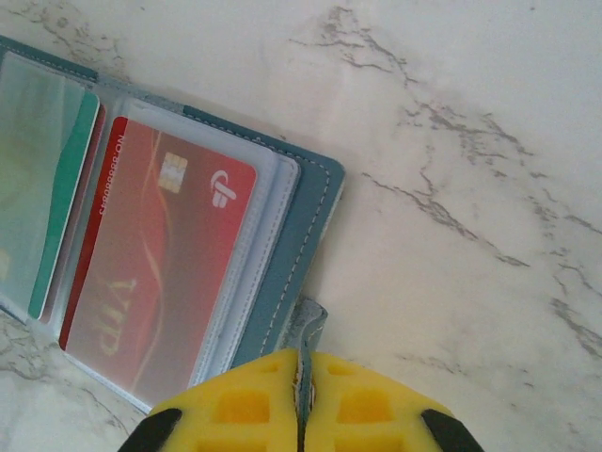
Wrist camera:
Find the depth of pixel 562,251. Use mm.
I'd say 88 millimetres.
How much distance separates the camera from the red card at 160,264? Use mm.
Around 115 millimetres.
what's the real distance the red card at 160,264 to the whole teal wallet at 302,215
Use mm.
That's roughly 48 millimetres.
If I drew a straight line from pixel 499,214 to pixel 377,55, how long would it be? Use mm.
I'd say 54 millimetres.
How far from the camera would you say the whole teal wallet at 302,215 is? Use mm.
It's 102 millimetres away.
Give me the direct distance from pixel 436,312 to pixel 559,412. Use mm.
That's roughly 36 millimetres.
how far away is pixel 385,50 from pixel 314,180
Use mm.
It's about 40 millimetres.
For this image, determine the depth of pixel 499,214. Use mm.
Somewhere near 93 millimetres.
